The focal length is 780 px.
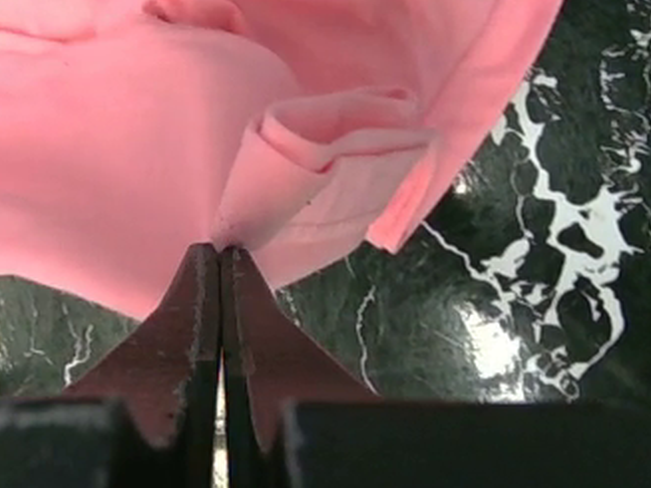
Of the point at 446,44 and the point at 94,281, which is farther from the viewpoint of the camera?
the point at 94,281

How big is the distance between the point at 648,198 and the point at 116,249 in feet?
0.674

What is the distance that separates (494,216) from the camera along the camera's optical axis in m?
0.312

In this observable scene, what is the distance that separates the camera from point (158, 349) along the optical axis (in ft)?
0.313

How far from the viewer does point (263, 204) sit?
155 mm

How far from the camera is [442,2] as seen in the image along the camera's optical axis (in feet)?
0.922

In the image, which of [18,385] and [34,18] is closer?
[34,18]

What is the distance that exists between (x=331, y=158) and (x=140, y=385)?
87 millimetres

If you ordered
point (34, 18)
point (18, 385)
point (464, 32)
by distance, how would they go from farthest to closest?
point (18, 385) > point (34, 18) > point (464, 32)

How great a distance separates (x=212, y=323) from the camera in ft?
0.352

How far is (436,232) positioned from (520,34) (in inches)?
3.24

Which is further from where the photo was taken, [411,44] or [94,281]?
[94,281]

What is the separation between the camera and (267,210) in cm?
15.5

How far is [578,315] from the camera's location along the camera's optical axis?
1.042 ft

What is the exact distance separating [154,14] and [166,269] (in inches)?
4.01

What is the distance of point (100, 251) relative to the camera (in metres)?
0.315

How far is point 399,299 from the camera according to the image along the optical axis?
0.325 meters

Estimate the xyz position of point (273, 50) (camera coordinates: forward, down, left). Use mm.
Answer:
(295, -74, 20)

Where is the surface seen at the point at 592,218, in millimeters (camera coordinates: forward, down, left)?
(308, -10, -100)

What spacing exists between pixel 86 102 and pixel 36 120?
25mm

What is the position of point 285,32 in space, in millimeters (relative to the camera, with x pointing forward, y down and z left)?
(294, -81, 15)

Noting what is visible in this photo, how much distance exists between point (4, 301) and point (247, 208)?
0.237 meters

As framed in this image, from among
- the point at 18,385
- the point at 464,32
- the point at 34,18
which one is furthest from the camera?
the point at 18,385
